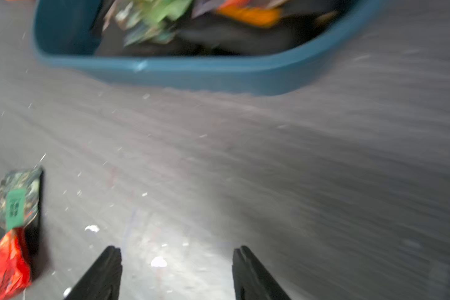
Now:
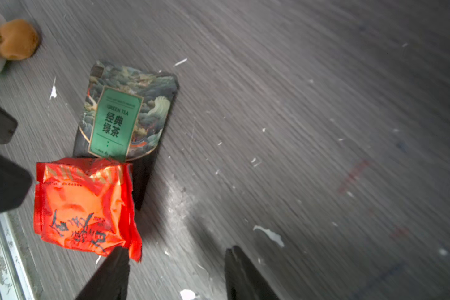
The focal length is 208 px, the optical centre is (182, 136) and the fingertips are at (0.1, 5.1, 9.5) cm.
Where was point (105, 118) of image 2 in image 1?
[10, 208]
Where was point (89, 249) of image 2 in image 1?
[5, 294]
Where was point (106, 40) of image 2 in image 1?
[8, 163]
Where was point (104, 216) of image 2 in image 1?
[9, 267]
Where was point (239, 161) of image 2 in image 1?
[73, 197]
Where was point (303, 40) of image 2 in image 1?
[84, 124]
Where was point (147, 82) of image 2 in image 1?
[26, 176]
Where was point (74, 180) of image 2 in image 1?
out of view
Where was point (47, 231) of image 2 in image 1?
out of view
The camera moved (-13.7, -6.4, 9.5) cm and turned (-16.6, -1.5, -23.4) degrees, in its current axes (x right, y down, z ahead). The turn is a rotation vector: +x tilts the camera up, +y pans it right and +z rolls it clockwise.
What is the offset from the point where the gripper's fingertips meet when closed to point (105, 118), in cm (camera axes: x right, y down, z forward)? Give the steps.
Same point in image 1: (10, 208)
Lens distortion: small
Corrected for the turn = (10, 208) rotated by (16.6, 1.5, 23.4) degrees = (18, 76)
Disparity in x = 18 - 105 = -87 px
Pixels from centre = 18 - 182 = -164 px
Depth = (focal length * move right - pixels from centre * move ahead) / disparity = (208 * (-13.7) - (-164) * 9.5) / (-87) = (-2849.6 - (-1558)) / (-87) = -1291.6 / (-87) = 14.8 cm
Right of the camera = (x - centre x) * depth / focal length = (105 - 182) * 14.8 / 208 = -5.5 cm
Down from the camera = (y - centre y) * depth / focal length = (118 - 136) * 14.8 / 208 = -1.3 cm
Offset = (right, down, depth) - fingertips = (-5.5, -1.3, 14.8) - (0.1, 5.1, 9.5) = (-5.6, -6.4, 5.3) cm
Would the fingertips close on that exact spot? no
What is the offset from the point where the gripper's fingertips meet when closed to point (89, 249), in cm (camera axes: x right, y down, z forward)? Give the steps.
Same point in image 1: (5, 294)
Lens distortion: small
Corrected for the turn = (5, 294) rotated by (16.6, 1.5, 23.4) degrees = (2, 146)
Disparity in y = 146 - 249 = -103 px
Pixels from centre = 146 - 136 = 10 px
Depth = (focal length * move down - pixels from centre * move ahead) / disparity = (208 * (-6.4) - 10 * 9.5) / (-103) = (-1331.2 - 95) / (-103) = -1426.2 / (-103) = 13.8 cm
Right of the camera ~ -6.2 cm
Down from the camera ~ 7.0 cm
Offset = (right, down, depth) - fingertips = (-6.2, 7.0, 13.8) - (0.1, 5.1, 9.5) = (-6.3, 1.9, 4.3) cm
Would the fingertips close on that exact spot? no
